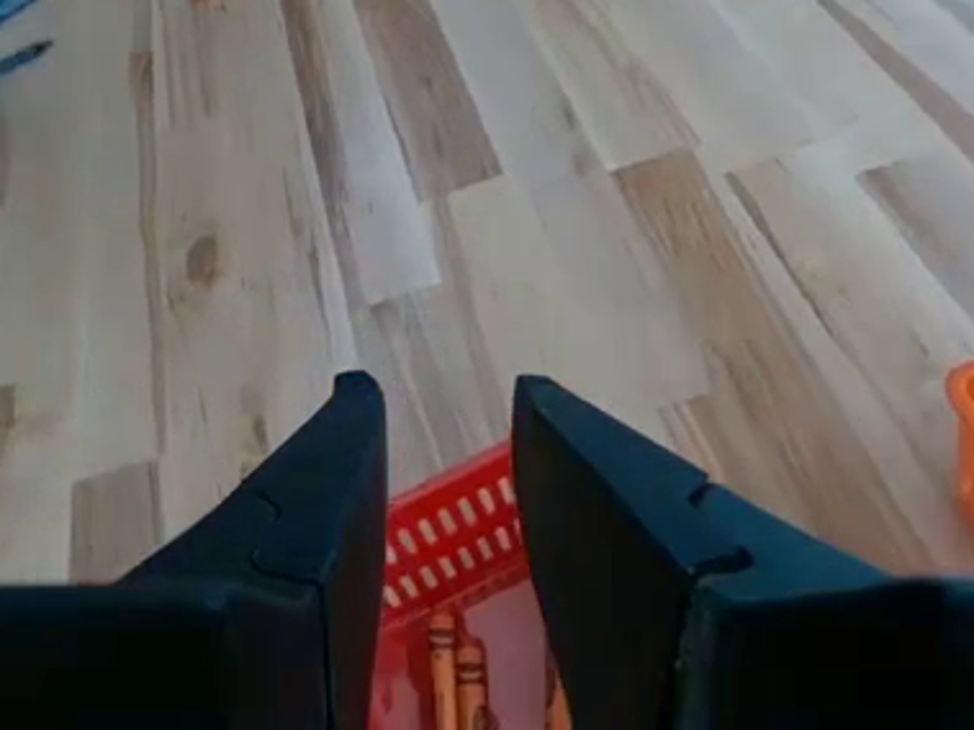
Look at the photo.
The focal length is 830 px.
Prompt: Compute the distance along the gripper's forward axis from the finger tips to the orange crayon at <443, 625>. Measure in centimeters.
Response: 11.8 centimeters

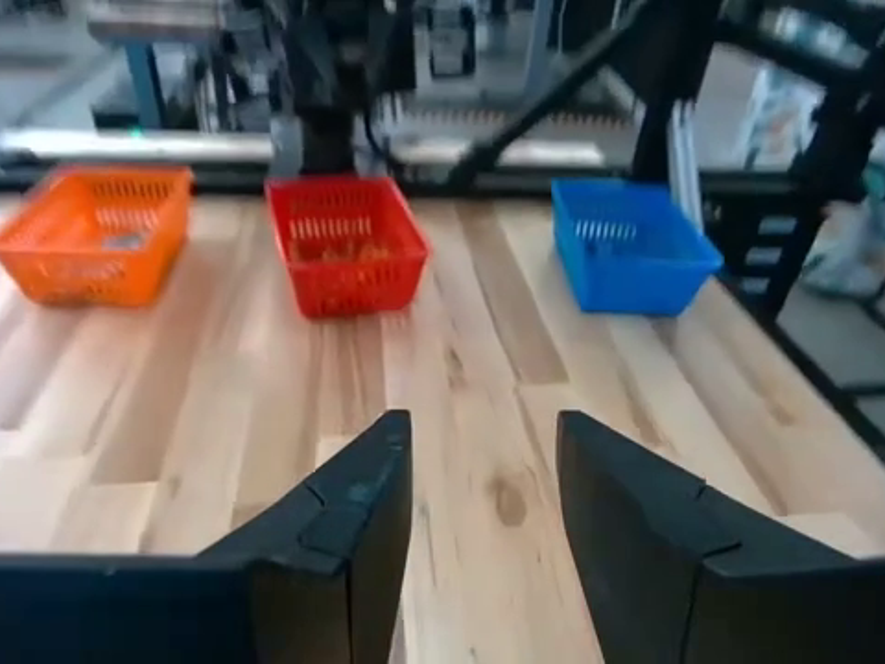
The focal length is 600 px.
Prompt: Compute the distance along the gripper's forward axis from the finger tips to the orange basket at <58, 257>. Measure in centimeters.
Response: 32.2 centimeters

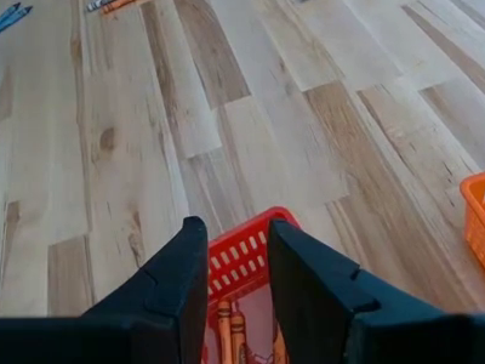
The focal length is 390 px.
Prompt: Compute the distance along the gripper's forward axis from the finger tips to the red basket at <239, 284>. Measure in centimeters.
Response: 13.5 centimeters

